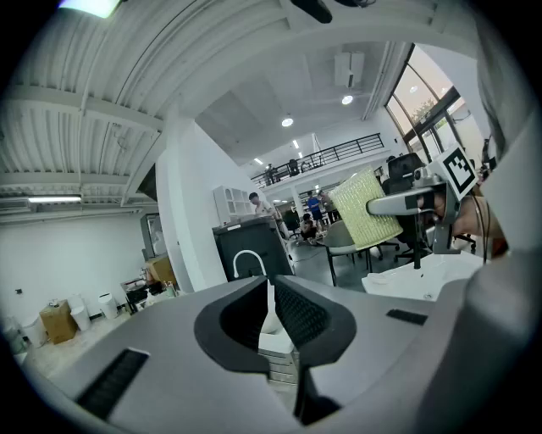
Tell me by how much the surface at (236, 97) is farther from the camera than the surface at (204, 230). 9.5 ft
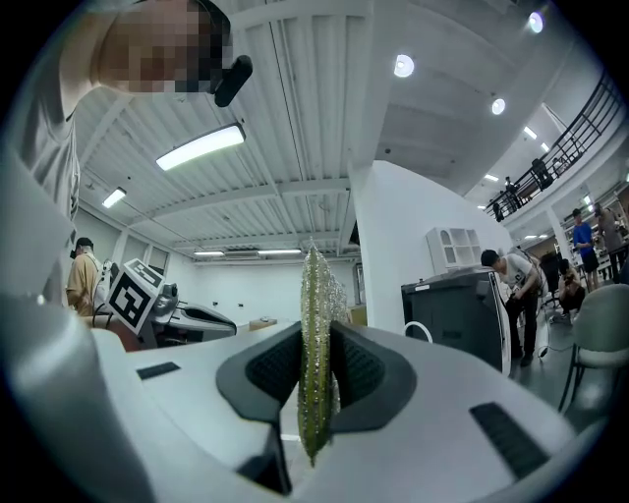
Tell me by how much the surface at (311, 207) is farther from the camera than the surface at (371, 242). 4.8 ft
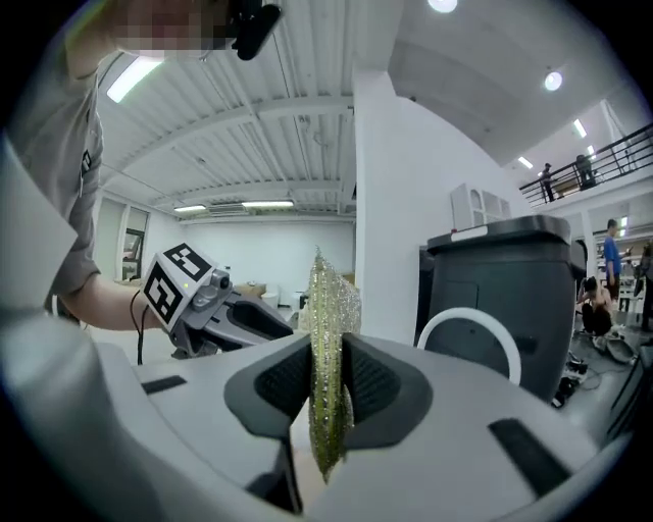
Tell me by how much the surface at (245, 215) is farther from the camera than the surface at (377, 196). 10.9 ft
